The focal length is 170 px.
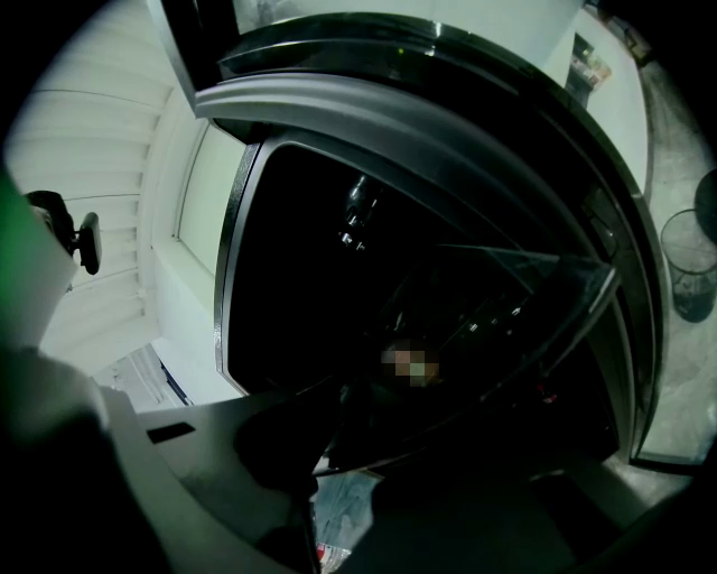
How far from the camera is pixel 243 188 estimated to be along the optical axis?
0.100 metres

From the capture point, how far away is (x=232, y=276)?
0.439 feet

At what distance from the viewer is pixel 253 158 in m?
0.090

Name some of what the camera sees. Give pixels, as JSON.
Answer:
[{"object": "clear shelf", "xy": [492, 326]}]

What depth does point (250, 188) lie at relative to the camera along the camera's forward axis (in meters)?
0.099
